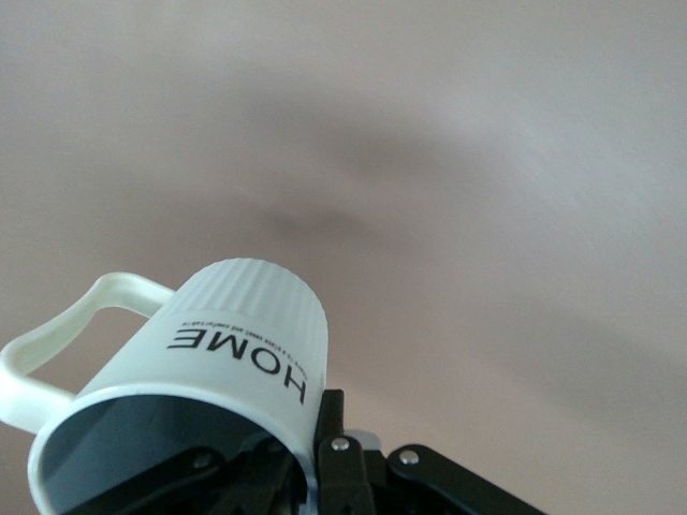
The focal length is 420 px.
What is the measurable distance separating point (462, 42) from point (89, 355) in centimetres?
59.4

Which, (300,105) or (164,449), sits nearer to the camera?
(164,449)

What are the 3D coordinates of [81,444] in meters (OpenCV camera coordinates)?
(-0.092, 0.064, 0.142)

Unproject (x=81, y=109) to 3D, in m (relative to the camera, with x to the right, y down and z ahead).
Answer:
(-0.301, -0.170, 0.467)

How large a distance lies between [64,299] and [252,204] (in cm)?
32.2

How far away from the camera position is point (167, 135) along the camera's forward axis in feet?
1.46

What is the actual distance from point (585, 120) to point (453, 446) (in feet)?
1.12

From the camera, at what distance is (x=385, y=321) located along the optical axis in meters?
0.43

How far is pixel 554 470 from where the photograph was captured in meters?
0.42

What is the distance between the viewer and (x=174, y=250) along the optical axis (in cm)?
48.2

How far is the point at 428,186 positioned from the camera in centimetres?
38.1

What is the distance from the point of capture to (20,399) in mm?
124

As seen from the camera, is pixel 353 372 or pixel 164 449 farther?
pixel 353 372

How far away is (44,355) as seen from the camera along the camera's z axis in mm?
144

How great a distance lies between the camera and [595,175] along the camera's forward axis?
1.117 ft

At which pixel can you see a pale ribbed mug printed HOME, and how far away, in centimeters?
(231, 334), 13.2 centimeters

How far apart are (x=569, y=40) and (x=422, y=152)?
14.0 centimetres

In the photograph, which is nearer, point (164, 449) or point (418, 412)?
point (164, 449)
